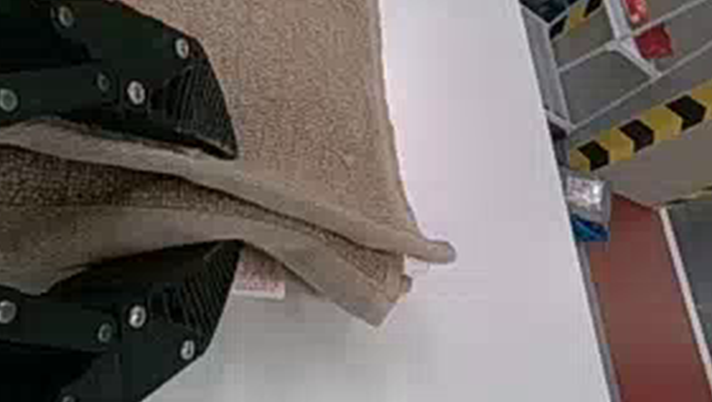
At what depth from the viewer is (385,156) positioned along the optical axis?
0.886 ft

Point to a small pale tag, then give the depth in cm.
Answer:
[260, 276], 22.0 cm

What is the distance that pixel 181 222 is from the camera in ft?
0.609

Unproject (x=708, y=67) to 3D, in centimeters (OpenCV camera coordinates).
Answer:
(120.8, -46.0, 175.4)

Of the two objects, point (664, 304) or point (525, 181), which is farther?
point (664, 304)

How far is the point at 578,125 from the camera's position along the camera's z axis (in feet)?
6.884

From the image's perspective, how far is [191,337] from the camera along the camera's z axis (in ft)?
0.561

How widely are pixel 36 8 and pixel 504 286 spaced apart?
248mm

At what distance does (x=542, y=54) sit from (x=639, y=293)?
1110mm

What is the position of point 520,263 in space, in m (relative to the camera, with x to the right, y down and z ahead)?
(0.098, 0.037, 0.321)

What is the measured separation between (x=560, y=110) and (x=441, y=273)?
2.022 m

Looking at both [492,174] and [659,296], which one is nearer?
[492,174]

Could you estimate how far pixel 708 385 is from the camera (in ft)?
7.740

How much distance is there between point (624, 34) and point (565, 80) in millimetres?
489

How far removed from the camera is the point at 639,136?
76.79 inches

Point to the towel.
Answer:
[283,21]

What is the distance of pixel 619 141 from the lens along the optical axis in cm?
200.8

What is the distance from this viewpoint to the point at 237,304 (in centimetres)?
21.0
